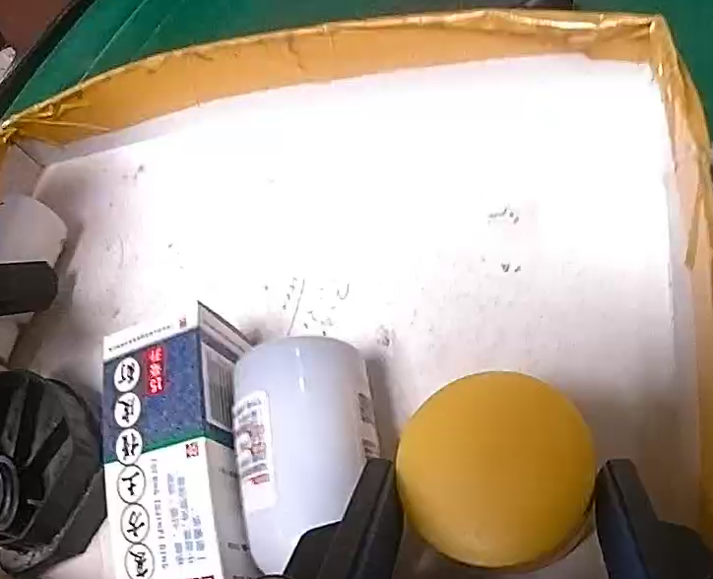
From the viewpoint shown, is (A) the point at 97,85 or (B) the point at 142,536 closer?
(B) the point at 142,536

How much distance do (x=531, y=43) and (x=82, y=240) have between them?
0.189 meters

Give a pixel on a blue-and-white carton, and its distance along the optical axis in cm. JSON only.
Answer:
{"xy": [158, 472], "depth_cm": 13.7}

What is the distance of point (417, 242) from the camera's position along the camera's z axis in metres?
0.178

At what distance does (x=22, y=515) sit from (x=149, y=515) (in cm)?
6.9

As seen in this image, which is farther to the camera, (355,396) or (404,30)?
(404,30)

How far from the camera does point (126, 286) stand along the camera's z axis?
215mm

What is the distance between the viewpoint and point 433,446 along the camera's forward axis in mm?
115

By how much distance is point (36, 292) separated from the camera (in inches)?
8.30

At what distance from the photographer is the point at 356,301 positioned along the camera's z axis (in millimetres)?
177

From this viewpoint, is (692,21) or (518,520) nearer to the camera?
(518,520)

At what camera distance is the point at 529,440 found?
0.109 meters

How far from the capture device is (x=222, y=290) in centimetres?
19.7

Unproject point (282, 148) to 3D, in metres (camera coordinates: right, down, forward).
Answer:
(-0.028, -0.051, 0.215)

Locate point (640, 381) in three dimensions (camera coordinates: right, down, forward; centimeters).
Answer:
(7.0, 2.3, 13.8)

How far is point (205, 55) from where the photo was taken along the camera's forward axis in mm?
201

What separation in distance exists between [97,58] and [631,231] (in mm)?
358

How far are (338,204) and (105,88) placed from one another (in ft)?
0.376
